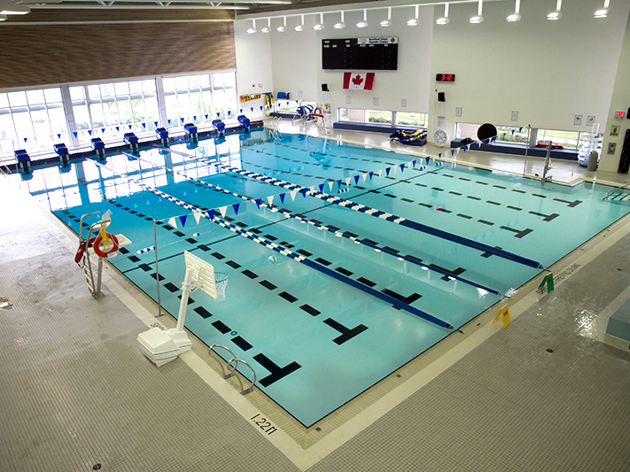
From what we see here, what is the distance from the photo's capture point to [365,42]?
55.2 ft

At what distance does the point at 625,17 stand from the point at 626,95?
75.4 inches

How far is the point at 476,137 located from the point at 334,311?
1190 cm

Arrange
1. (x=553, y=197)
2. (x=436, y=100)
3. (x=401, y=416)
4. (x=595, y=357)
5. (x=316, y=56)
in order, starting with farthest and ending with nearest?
(x=316, y=56) > (x=436, y=100) > (x=553, y=197) > (x=595, y=357) > (x=401, y=416)

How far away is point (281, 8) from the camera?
16690mm

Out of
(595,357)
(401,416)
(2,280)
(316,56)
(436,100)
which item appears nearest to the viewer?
(401,416)

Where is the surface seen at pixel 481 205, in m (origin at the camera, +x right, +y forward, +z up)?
(3.62, 10.23, 0.67)

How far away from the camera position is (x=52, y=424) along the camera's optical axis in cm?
423

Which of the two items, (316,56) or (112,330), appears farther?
(316,56)

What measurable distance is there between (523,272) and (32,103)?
16.2m

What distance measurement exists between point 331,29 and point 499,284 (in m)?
13.8

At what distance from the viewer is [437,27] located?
1439 cm

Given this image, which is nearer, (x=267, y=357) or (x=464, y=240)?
(x=267, y=357)

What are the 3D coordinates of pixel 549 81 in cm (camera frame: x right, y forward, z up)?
(645, 1297, 426)

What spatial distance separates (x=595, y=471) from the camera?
377 cm

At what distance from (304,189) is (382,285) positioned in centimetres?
294

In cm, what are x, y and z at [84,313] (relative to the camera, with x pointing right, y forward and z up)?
(-303, 603, -103)

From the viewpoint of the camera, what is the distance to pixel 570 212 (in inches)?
383

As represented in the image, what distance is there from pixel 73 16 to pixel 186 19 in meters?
4.16

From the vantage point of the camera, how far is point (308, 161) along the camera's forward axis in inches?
558

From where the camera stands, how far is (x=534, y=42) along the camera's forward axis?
42.3ft

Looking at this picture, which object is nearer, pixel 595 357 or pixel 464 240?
pixel 595 357

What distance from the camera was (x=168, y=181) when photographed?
12.6 meters
